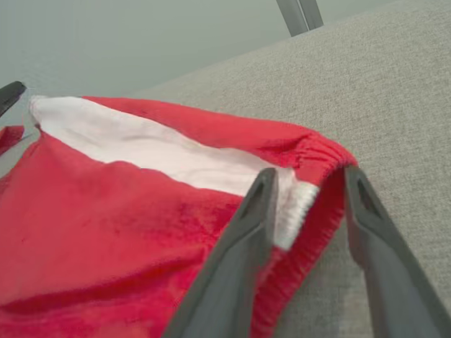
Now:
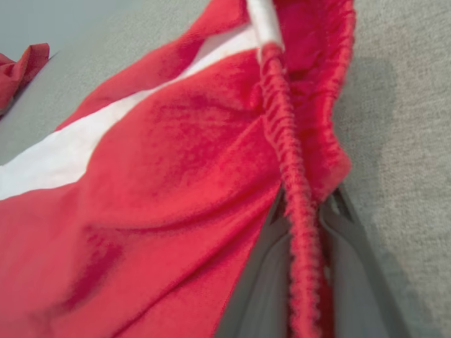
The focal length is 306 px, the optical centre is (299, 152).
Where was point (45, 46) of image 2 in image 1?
[20, 129]
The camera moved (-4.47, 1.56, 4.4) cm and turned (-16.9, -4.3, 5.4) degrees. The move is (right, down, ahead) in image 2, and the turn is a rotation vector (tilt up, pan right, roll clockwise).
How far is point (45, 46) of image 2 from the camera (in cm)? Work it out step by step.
Same point in image 1: (20, 129)
Lens distortion: too large to triangulate
Estimated depth: about 42.6 cm
